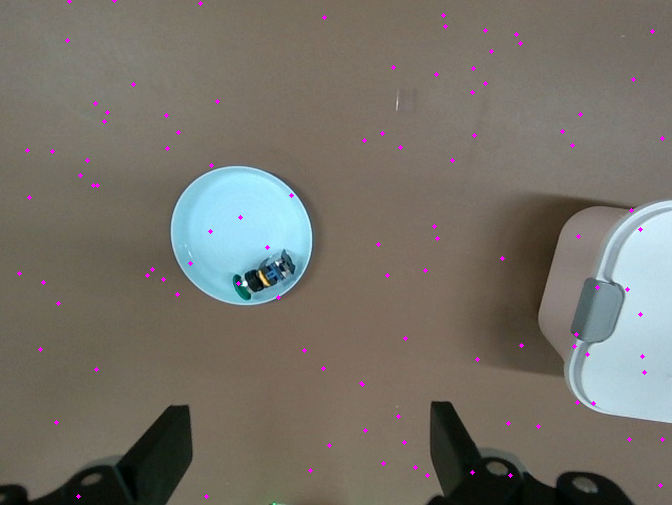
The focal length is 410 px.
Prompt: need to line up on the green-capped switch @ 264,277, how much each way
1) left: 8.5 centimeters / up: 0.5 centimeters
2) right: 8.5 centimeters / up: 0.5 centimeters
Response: 1) left: 8.5 centimeters / up: 0.5 centimeters

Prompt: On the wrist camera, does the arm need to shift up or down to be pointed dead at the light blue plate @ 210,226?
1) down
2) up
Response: 2) up

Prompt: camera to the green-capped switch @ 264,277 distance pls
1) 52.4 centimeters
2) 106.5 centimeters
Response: 1) 52.4 centimeters

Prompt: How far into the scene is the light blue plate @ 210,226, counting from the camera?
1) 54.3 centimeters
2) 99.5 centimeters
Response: 1) 54.3 centimeters

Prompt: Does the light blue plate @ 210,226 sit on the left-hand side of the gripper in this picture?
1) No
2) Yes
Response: 2) Yes

